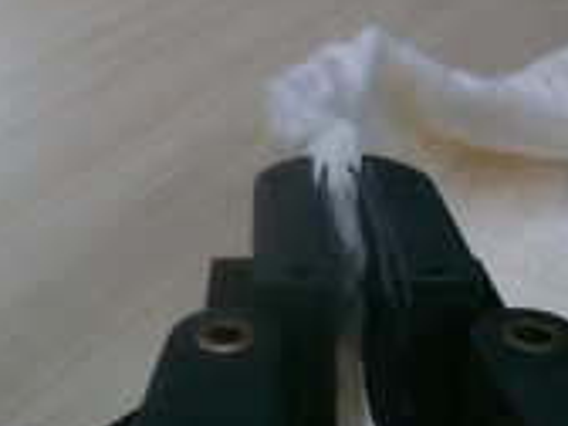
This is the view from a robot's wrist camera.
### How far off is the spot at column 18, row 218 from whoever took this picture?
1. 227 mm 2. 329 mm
1. 227 mm

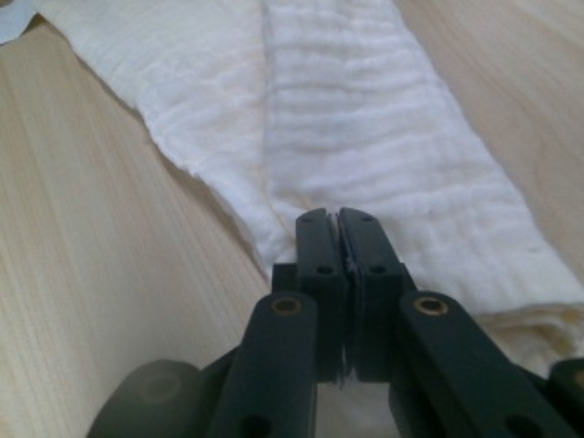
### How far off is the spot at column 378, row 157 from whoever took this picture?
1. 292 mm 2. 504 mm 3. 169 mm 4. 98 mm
4. 98 mm

